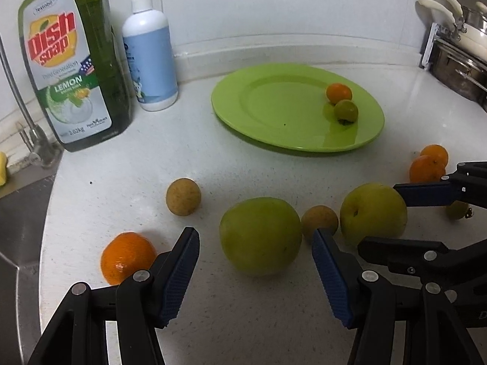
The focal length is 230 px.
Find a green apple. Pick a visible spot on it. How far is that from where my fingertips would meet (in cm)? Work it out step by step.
Where the fingertips would meet: at (255, 232), depth ~ 13.1 cm
Green apple: at (261, 230), depth ~ 11.6 cm
Ahead = object depth - fingertip depth = 11.6 - 13.1 = -1.5 cm
Right of the fingertips ~ 0.3 cm
Down from the fingertips ~ -0.5 cm
Straight-line distance = sqrt(ahead**2 + right**2 + down**2) = sqrt((-1.5)**2 + 0.3**2 + (-0.5)**2) = 1.6 cm
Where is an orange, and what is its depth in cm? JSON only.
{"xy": [131, 254], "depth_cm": 11.3}
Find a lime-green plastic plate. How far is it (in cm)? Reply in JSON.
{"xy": [277, 104], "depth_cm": 28.4}
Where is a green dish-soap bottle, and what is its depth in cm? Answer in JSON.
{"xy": [77, 116], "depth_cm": 19.6}
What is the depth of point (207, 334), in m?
0.113
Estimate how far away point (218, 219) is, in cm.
17.3
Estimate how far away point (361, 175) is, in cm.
20.8
